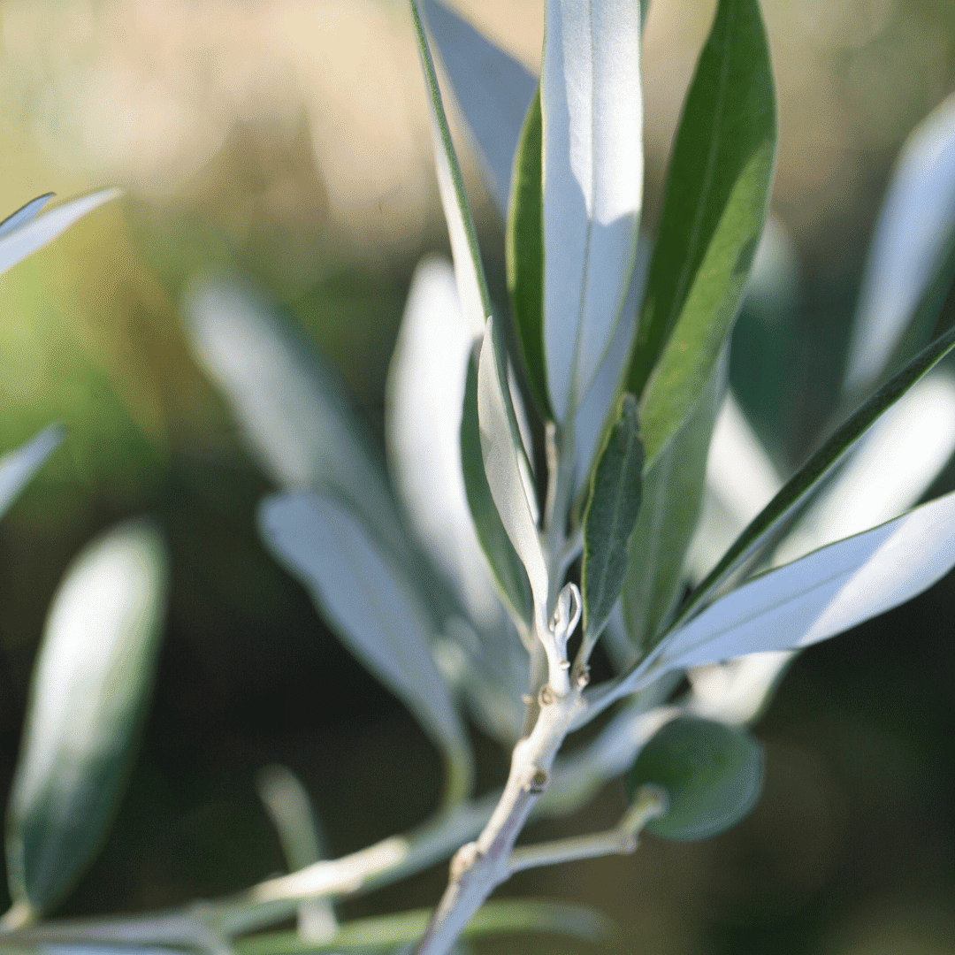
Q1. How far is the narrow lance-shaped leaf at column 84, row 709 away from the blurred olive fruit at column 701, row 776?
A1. 8.5 centimeters

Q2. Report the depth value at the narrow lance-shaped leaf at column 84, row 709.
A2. 16.4 centimeters

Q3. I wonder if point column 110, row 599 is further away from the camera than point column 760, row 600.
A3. Yes

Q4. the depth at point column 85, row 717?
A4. 16.4 centimeters

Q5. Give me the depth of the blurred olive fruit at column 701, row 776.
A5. 12.2 centimeters

